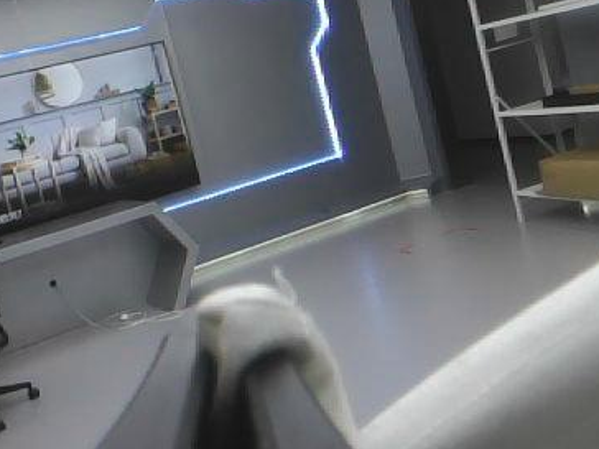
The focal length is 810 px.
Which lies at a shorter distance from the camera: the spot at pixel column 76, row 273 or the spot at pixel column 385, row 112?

spot at pixel column 76, row 273

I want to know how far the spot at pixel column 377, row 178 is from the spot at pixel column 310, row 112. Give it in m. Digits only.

0.84

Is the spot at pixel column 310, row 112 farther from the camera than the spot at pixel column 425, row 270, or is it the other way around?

spot at pixel column 310, row 112

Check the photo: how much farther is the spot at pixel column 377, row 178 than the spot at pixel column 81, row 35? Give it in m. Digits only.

1.40

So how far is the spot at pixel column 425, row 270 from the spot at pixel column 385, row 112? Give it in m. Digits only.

2.08

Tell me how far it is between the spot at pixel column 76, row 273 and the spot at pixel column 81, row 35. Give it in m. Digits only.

1.67

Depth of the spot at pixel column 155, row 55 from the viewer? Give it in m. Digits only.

5.79

